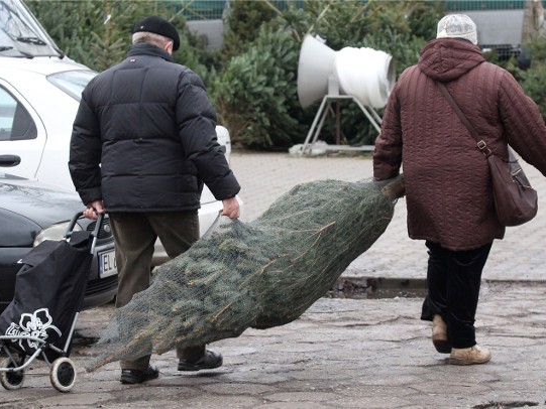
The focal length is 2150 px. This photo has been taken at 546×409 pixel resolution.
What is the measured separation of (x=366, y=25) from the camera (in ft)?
109

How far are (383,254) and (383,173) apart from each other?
6966 millimetres

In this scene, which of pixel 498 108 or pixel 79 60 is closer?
pixel 498 108

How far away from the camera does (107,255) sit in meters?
12.0

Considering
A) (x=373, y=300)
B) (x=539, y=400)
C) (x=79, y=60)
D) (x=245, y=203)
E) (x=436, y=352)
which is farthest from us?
(x=79, y=60)

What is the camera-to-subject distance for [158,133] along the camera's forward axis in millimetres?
9980

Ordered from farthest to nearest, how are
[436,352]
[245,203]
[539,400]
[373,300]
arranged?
[245,203] → [373,300] → [436,352] → [539,400]

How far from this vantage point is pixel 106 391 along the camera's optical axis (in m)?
10.1

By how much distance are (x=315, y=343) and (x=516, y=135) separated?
2387 millimetres

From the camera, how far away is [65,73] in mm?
15536

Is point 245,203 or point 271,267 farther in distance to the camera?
point 245,203

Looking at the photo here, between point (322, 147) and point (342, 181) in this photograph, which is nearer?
point (342, 181)

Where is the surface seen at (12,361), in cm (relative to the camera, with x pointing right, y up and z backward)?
(-122, -73, -1001)

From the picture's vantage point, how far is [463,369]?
10783 mm

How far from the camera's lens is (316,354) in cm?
1165

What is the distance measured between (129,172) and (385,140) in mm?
1486

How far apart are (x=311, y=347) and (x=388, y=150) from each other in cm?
163

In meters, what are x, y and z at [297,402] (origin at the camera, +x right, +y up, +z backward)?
(0.11, -0.89, -9.64)

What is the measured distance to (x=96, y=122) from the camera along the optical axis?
404 inches

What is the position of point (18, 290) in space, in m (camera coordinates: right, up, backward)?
(-1.17, -0.40, -9.82)

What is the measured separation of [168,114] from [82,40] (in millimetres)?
19997

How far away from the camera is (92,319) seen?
13667mm

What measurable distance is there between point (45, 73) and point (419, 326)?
3636 mm
